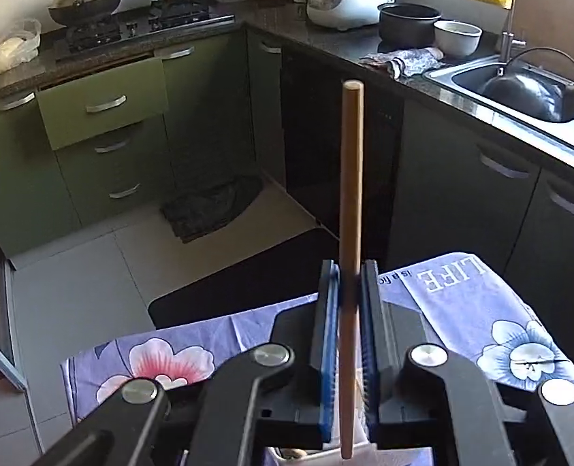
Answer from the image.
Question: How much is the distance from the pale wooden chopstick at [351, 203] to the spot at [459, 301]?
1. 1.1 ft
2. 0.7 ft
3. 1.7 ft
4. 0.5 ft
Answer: 3. 1.7 ft

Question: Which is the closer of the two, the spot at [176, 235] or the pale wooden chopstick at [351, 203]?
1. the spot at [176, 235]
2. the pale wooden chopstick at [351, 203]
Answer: 2. the pale wooden chopstick at [351, 203]

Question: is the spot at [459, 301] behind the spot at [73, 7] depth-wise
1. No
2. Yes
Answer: 1. No

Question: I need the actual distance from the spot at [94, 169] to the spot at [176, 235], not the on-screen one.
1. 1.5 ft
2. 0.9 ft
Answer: 1. 1.5 ft

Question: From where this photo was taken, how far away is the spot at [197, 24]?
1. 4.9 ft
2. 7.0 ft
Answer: 1. 4.9 ft

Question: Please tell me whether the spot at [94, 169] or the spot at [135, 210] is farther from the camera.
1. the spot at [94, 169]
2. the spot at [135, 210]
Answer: 2. the spot at [135, 210]

